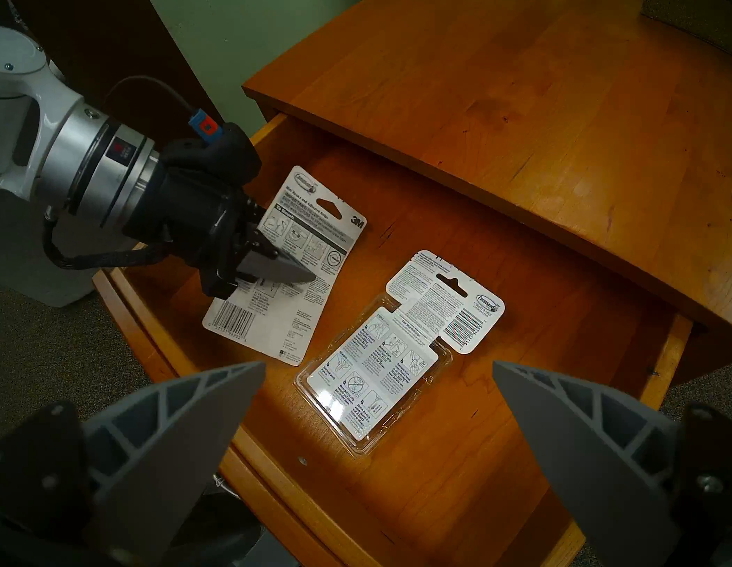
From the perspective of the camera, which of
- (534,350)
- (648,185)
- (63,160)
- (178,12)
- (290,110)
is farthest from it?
(178,12)

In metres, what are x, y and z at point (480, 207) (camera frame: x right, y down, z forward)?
(0.126, -0.084, 0.362)

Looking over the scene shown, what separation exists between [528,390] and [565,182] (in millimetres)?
211

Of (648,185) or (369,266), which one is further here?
(369,266)

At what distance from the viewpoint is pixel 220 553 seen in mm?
444

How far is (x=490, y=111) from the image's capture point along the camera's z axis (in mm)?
284

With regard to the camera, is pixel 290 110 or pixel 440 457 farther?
pixel 290 110

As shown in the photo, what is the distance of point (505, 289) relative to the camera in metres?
0.316

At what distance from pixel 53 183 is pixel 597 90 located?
439 millimetres

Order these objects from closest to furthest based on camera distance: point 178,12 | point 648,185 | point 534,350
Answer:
point 648,185
point 534,350
point 178,12

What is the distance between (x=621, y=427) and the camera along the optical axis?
0.213 feet

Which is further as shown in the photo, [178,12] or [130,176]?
[178,12]

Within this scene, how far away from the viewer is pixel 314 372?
0.290 meters

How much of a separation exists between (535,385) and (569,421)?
14 mm

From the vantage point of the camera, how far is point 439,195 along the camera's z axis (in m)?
0.380

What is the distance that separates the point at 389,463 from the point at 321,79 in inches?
15.31

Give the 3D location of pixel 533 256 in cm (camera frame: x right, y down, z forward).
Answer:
(16.7, -2.7, 32.5)

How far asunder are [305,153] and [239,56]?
0.473 m

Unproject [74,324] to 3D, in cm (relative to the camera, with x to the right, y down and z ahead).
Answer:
(-103.4, 14.7, 108.1)

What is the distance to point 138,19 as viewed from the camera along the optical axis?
19.31 inches

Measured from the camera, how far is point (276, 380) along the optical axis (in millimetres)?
325

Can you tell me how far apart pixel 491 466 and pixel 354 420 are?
4.53 inches

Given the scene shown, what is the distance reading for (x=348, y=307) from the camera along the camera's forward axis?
34.3 centimetres
